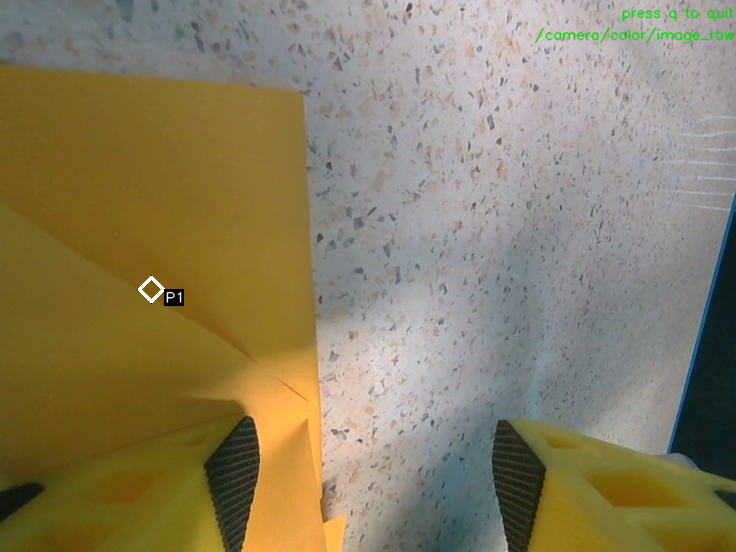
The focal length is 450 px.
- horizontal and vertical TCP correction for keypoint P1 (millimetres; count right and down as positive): (-37, -38)
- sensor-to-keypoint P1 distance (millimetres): 73
